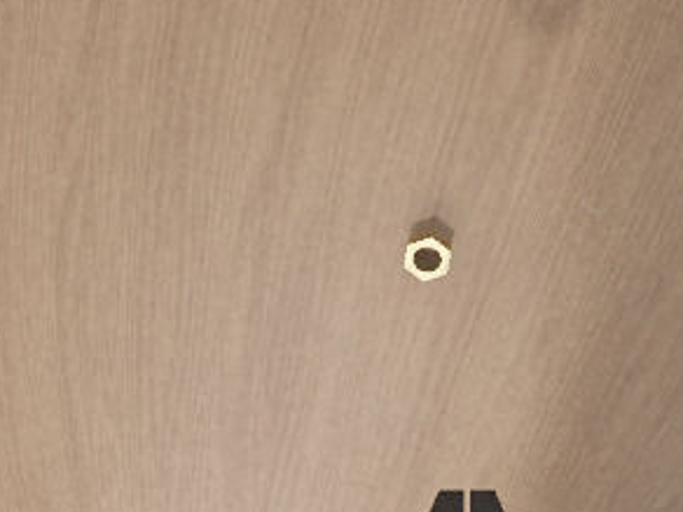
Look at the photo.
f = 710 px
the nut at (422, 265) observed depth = 215 millimetres
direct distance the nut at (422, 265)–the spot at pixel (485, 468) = 90 millimetres
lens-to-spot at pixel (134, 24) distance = 197 millimetres
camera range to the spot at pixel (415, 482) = 261 millimetres
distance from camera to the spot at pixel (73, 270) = 239 millimetres
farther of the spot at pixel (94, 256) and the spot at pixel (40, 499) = the spot at pixel (40, 499)
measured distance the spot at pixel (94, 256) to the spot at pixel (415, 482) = 144 millimetres
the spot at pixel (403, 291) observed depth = 223 millimetres
